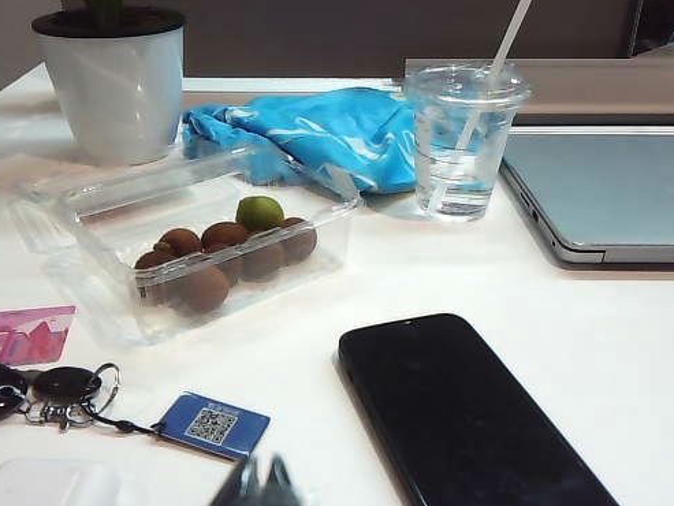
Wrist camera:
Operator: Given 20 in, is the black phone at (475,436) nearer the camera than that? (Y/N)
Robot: Y
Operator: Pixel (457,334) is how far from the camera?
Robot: Maybe 363 mm.
